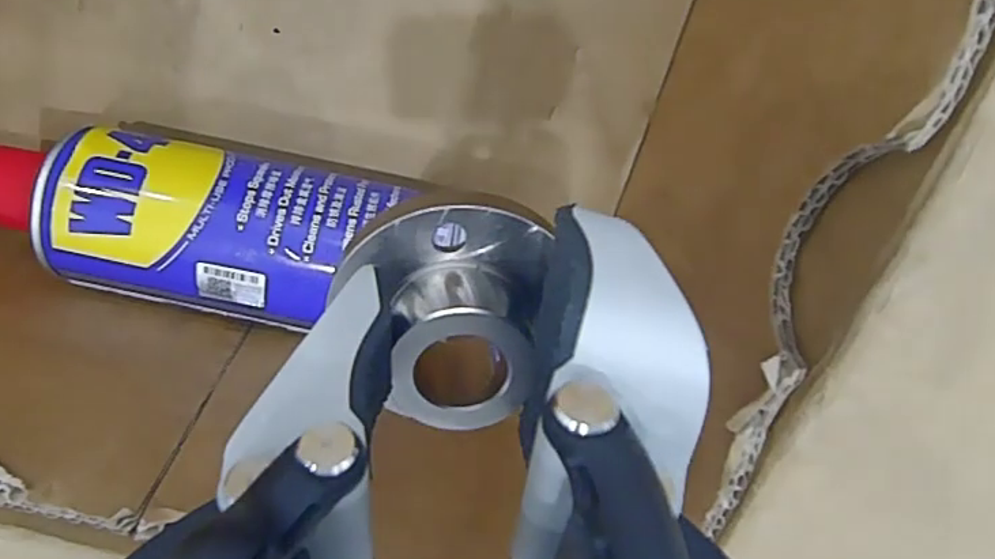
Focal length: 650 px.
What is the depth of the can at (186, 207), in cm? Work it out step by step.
True size ≈ 6.1 cm
Edge pixels: (167, 301), (200, 143)
Size in pixels = √((200 - 167)² + (301 - 143)²) = 161 px
Depth = focal length × true size / size in pixels = 650 × 6.1 / 161 = 24.6 cm
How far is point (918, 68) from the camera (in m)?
0.119
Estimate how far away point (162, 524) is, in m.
0.178
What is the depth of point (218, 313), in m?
0.274
